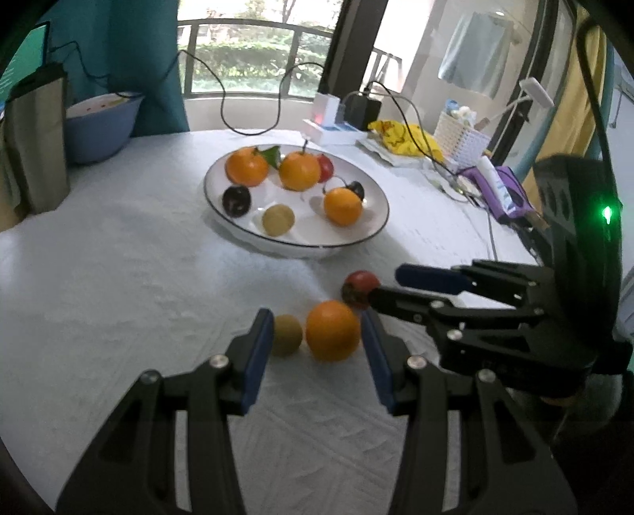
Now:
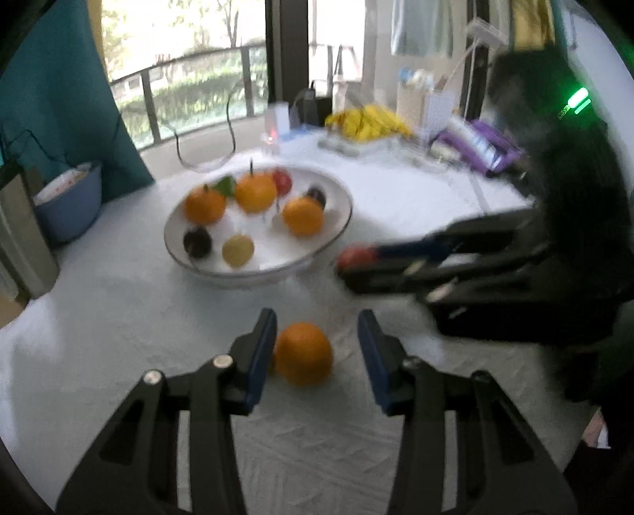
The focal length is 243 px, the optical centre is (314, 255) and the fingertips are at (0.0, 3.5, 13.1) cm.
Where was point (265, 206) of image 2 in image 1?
[307, 186]
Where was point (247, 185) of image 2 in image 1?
[295, 161]
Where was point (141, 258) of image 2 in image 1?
[168, 199]
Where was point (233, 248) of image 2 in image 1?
[275, 217]
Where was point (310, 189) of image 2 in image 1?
[354, 184]
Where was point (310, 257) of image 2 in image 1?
[344, 245]
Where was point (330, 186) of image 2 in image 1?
[370, 187]
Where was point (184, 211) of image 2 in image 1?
[227, 167]
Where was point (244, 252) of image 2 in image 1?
[284, 223]
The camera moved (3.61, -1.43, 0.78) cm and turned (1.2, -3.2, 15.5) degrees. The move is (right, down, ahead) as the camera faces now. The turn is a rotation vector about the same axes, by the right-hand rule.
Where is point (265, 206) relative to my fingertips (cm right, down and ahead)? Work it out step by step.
Same point in image 1: (307, 186)
Lens distortion: small
With the camera's turn undone = (307, 186) rotated by (-1.2, 3.2, -15.5) degrees = (303, 194)
Shift in x = 303 - 265 = 38 px
Pixels from centre = 303 - 314 = -11 px
Depth = (focal length · move right - pixels from centre · move ahead) / shift = (243 · 3.61 - (-11) · 0.78) / 38 = (877.23 - (-8.58)) / 38 = 885.81 / 38 = 23.3 cm
Right of the camera ≈ -4.9 cm
Down from the camera ≈ -4.8 cm
Offset = (right, down, depth) - fingertips = (-4.9, -4.8, 23.3) - (0.0, 3.5, 13.1) = (-4.9, -8.3, 10.2) cm
If I closed now, would that point be between the fingertips? no
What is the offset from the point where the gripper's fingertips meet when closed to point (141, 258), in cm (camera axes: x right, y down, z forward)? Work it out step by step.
Same point in image 1: (168, 199)
Lens distortion: too large to triangulate
Depth ≈ 20.4 cm
Right of the camera ≈ -17.8 cm
Down from the camera ≈ 0.3 cm
Offset = (right, down, depth) - fingertips = (-17.8, 0.3, 20.4) - (0.0, 3.5, 13.1) = (-17.8, -3.2, 7.3) cm
If I closed now, would that point be between the fingertips? no
